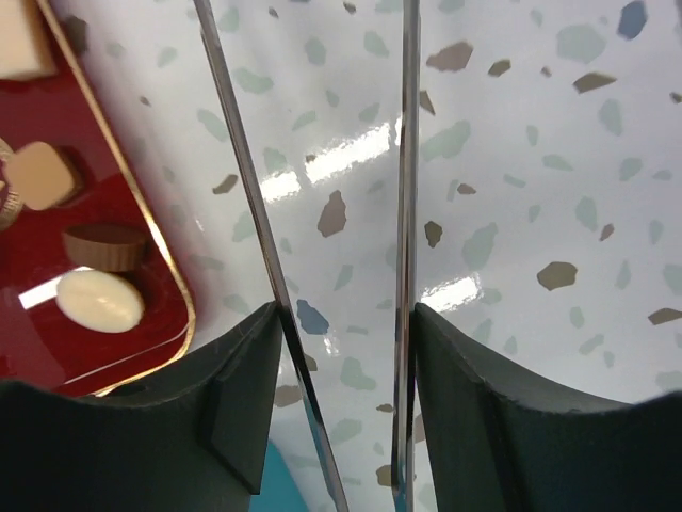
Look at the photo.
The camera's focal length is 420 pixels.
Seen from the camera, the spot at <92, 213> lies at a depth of 20 centimetres.
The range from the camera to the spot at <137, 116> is 20 centimetres.
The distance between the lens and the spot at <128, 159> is 20 centimetres.
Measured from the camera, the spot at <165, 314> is 21 centimetres away.
